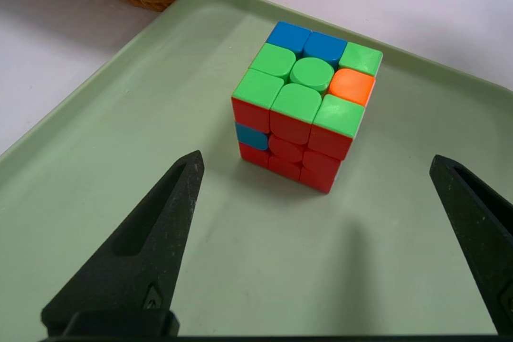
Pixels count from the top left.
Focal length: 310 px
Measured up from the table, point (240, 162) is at 0 cm.
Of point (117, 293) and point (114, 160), point (114, 160) is lower.
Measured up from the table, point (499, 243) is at 8 cm.
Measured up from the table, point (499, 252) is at 8 cm.
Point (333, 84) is 6 cm above the table.
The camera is 16 cm above the table.
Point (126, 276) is 9 cm above the table.
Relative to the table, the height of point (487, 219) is 8 cm.
